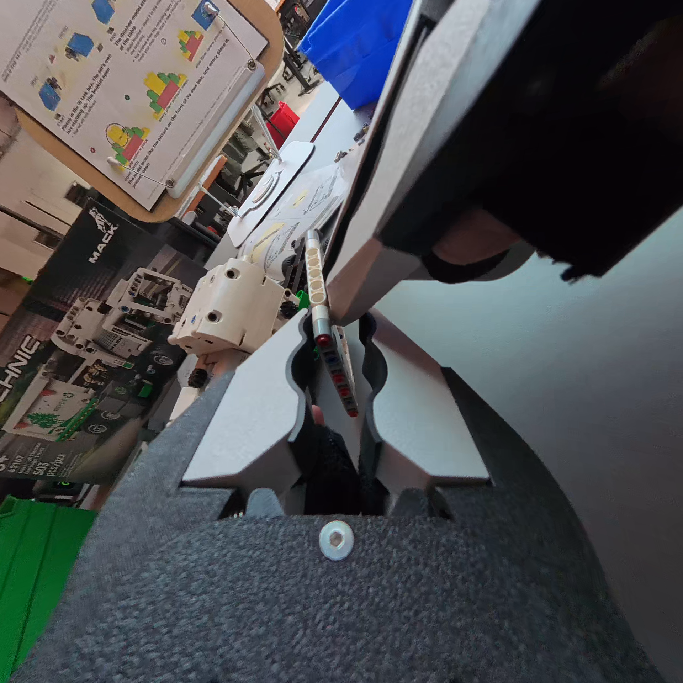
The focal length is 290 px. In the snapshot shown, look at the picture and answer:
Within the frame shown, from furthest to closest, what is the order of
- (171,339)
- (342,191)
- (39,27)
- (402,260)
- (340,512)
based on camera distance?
(39,27) → (342,191) → (171,339) → (340,512) → (402,260)

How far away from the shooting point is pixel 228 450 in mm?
69

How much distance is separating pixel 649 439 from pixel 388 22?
41.1cm

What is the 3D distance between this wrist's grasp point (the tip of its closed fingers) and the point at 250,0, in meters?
0.502

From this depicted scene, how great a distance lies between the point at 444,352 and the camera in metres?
0.170

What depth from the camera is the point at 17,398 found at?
0.345 m

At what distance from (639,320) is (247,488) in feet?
0.526

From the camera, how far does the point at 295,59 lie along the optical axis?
4384mm

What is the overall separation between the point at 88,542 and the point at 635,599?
0.151 m

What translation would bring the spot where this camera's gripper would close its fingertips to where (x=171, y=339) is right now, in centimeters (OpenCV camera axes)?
(-11.8, 1.3, 4.7)

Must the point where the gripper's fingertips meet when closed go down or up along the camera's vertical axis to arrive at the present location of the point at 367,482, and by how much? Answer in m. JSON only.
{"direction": "down", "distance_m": 0.092}

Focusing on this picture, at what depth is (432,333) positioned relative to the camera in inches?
7.14

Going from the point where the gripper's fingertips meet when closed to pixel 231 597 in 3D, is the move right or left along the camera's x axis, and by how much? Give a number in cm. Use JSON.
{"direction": "left", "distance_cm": 1.7}

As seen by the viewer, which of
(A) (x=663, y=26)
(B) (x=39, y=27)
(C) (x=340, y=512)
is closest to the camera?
(A) (x=663, y=26)

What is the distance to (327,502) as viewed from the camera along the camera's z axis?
152 millimetres

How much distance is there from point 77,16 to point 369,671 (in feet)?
2.179

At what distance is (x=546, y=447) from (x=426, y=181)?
0.124 metres

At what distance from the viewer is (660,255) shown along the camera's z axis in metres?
0.124

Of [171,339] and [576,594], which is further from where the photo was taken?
[171,339]

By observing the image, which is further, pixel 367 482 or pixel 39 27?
pixel 39 27

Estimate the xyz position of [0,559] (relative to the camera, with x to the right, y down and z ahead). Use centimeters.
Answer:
(-36.3, 23.2, 30.6)

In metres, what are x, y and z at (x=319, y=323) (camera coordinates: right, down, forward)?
(-0.009, -0.007, 0.115)

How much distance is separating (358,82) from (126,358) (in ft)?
1.615

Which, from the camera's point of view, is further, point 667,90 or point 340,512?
point 340,512

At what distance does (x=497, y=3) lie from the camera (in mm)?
38

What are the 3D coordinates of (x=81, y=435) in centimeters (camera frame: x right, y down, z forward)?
(-35.5, 12.8, 39.1)

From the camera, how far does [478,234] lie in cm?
6.9
